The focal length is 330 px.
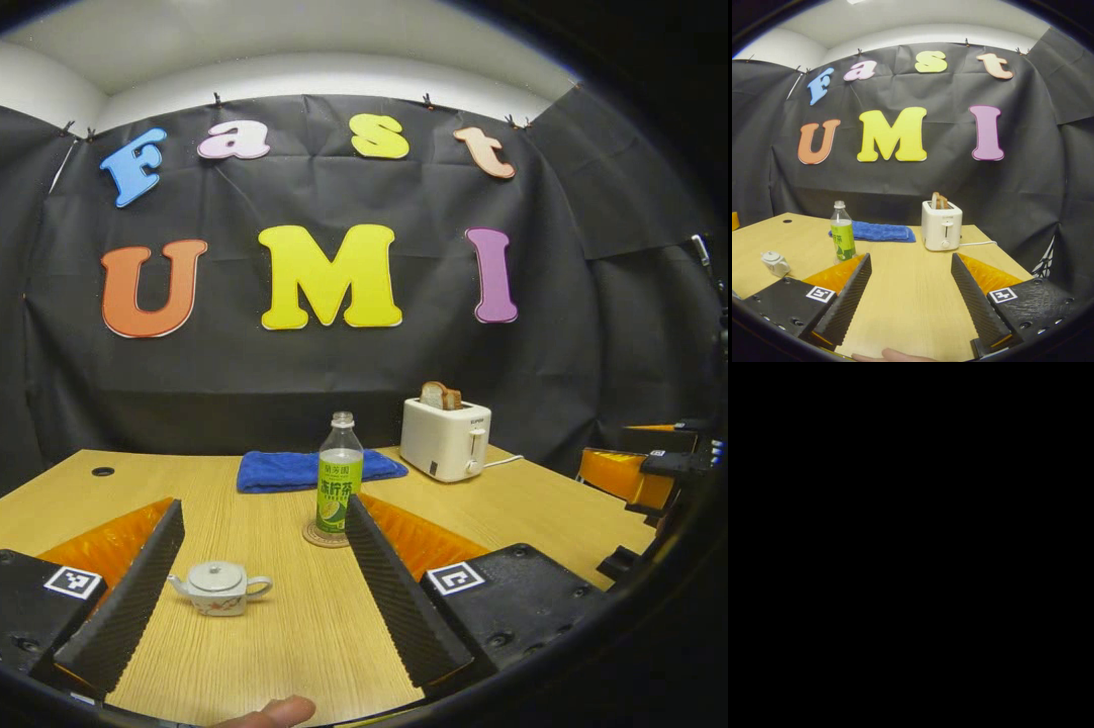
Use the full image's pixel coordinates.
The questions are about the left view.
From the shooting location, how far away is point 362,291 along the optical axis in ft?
2.494

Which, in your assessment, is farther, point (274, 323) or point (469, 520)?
point (274, 323)

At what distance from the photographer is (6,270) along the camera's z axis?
0.424 meters

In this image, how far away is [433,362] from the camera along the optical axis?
2.616ft

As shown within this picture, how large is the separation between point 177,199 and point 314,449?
86.5cm

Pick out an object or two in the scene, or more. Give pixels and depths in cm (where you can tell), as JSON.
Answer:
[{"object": "teapot", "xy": [219, 589], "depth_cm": 19.4}, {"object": "water bottle", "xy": [338, 475]}, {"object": "coaster", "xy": [325, 536], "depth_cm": 38.5}, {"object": "desk", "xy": [524, 516]}]

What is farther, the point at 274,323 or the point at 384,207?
the point at 384,207

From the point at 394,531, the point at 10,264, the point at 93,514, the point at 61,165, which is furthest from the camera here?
the point at 61,165

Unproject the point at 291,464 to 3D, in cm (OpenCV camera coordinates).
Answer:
(-13.6, 23.0, 60.9)

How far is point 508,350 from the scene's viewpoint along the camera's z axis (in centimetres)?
81.9

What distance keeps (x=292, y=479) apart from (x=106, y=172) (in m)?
1.188

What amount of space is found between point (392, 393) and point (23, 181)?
1.355 metres

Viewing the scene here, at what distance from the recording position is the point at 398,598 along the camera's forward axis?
0.251ft

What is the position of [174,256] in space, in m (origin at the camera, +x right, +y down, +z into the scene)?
(-0.463, -0.322, 0.681)

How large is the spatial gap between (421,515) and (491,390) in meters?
0.458

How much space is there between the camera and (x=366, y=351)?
757mm

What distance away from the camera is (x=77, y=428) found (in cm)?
58.3

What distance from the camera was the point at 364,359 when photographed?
0.753m
